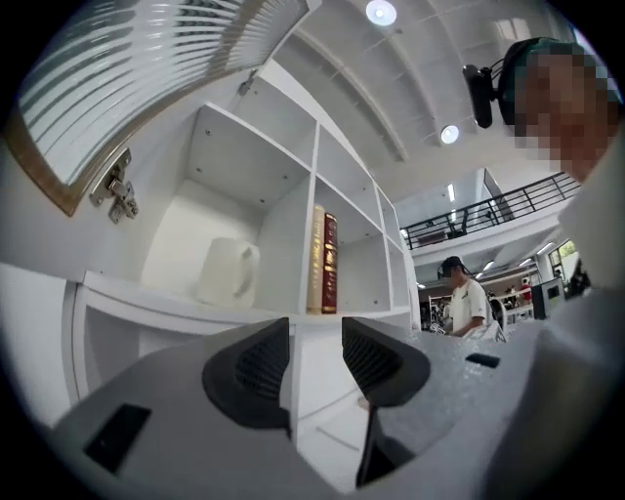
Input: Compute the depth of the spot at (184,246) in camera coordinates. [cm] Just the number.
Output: 29.2
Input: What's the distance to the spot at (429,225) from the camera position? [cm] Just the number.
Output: 358.5
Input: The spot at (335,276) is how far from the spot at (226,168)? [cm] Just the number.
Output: 36.3
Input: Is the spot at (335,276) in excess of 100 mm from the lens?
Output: Yes
